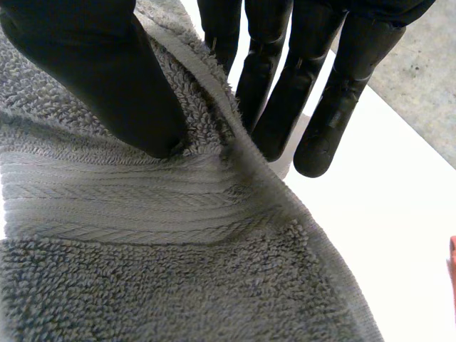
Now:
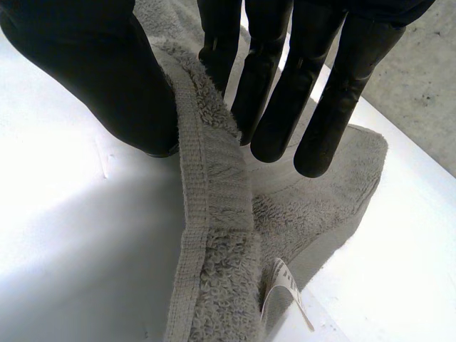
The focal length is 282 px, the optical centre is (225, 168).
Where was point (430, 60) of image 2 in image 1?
[422, 26]
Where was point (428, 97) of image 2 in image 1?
[417, 67]
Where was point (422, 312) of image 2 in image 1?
[377, 289]
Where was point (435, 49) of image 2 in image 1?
[428, 14]
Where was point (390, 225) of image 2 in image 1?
[356, 199]
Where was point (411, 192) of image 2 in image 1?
[387, 166]
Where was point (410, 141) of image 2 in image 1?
[396, 115]
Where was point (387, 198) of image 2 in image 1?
[358, 171]
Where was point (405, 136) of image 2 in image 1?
[391, 109]
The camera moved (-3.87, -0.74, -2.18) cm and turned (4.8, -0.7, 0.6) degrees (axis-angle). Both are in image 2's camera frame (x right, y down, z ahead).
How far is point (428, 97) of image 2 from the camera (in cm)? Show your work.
In image 1: (417, 67)
Lens distortion: small
Corrected for the turn = (417, 67) rotated by (-4.8, 0.7, -0.6) degrees = (416, 90)
Parallax in x = 416 - 428 = -12 px
Pixels from centre = 416 - 225 = 191 px
Depth = (focal length * move right - pixels from centre * move ahead) / parallax = (282 * (-3.87) - 191 * (-2.18)) / (-12) = (-1091.34 - (-416.38)) / (-12) = -674.96 / (-12) = 56.2 cm
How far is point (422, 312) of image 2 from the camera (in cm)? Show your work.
In image 1: (377, 289)
Lens distortion: small
Corrected for the turn = (377, 289) rotated by (-4.8, 0.7, -0.6) degrees = (389, 317)
Parallax in x = 389 - 422 = -33 px
Pixels from centre = 389 - 225 = 164 px
Depth = (focal length * move right - pixels from centre * move ahead) / parallax = (282 * (-3.87) - 164 * (-2.18)) / (-33) = (-1091.34 - (-357.52)) / (-33) = -733.82 / (-33) = 22.2 cm
